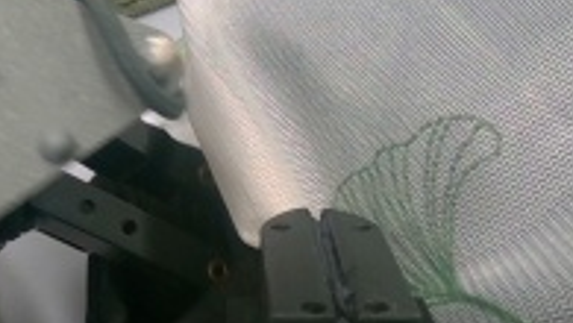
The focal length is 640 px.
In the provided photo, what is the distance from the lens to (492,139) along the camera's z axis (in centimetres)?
14.7

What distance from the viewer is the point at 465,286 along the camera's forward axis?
136mm

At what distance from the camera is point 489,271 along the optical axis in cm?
13.5

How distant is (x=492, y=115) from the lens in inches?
5.92

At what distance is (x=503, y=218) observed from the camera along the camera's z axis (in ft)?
0.452

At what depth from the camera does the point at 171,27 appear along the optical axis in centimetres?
30.4

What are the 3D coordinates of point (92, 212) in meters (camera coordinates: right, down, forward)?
(-0.043, 0.011, 0.139)

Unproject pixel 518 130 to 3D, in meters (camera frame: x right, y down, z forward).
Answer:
(0.052, -0.007, 0.147)

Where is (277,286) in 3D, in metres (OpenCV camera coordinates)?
(-0.001, 0.016, 0.081)

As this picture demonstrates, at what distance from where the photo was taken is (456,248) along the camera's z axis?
14.0 cm

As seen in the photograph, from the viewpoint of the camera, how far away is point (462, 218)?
0.464 feet

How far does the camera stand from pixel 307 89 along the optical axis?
0.159 metres

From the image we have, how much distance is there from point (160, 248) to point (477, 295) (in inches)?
2.77
